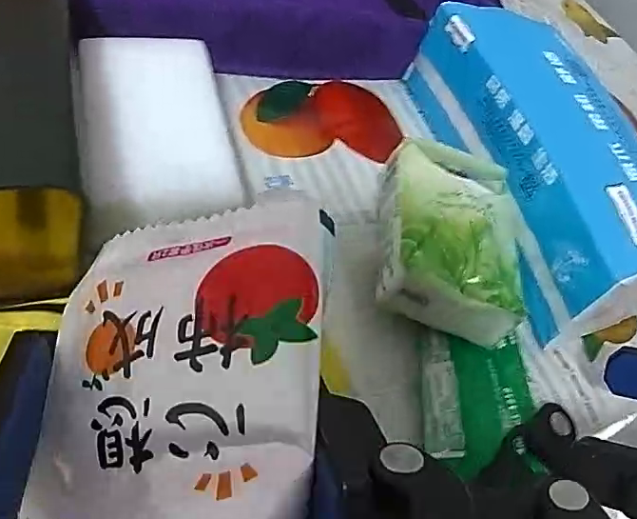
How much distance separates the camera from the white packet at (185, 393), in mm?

I'd say 97mm.

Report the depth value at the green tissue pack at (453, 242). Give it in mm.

The depth is 199mm.

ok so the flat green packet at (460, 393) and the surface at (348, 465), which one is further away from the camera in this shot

That would be the flat green packet at (460, 393).

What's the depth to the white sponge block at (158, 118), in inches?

Maybe 7.3in.

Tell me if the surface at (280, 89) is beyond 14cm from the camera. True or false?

True.

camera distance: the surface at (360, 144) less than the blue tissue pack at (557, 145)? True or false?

False.

